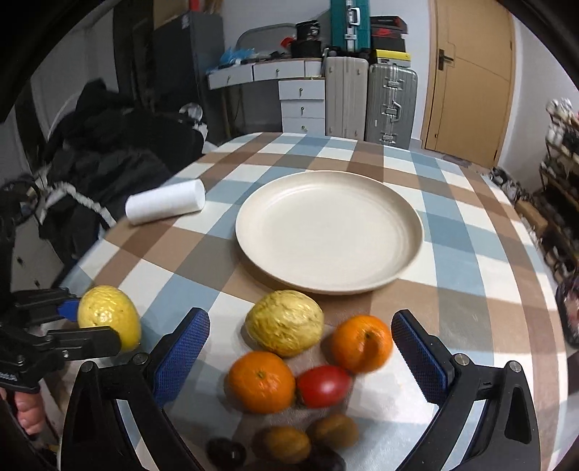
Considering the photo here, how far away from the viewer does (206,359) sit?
0.15 metres

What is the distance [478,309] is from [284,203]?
258 mm

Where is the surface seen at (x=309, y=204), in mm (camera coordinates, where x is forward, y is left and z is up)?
(278, -13, 59)

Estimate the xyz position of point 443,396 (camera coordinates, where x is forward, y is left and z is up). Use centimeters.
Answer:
(5.2, -5.0, -5.0)

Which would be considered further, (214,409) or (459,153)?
(459,153)

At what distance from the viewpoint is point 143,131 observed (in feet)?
1.64

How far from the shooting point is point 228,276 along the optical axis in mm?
207

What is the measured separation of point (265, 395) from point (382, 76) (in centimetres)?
172.4

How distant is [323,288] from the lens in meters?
0.16

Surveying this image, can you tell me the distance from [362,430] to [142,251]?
12.06 inches

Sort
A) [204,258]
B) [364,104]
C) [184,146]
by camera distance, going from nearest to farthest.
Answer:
[204,258]
[184,146]
[364,104]

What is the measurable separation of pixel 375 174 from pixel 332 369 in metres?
0.33

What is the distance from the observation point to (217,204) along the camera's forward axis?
0.30 m

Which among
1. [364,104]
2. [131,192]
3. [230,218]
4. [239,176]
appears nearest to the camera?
[230,218]

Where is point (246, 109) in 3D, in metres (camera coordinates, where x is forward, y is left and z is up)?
(1.939, 0.559, 1.474)

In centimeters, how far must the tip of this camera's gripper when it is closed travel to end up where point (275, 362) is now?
3.5

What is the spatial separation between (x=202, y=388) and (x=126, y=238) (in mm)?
260

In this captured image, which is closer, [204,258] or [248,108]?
[204,258]

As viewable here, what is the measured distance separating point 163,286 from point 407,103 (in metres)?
1.72

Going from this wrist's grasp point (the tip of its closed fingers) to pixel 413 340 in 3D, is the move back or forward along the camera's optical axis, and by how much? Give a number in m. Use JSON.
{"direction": "back", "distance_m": 0.048}

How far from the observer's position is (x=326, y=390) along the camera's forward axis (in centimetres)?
11.1

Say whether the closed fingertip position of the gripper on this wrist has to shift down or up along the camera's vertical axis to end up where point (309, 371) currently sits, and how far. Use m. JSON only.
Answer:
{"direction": "down", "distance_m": 0.039}

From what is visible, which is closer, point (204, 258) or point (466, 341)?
point (466, 341)

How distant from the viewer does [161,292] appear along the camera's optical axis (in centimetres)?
19.4

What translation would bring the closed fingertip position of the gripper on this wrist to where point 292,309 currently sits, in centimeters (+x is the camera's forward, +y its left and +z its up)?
(0.4, 0.5, 0.0)

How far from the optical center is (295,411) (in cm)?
12.1

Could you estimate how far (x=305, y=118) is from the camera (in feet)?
4.96
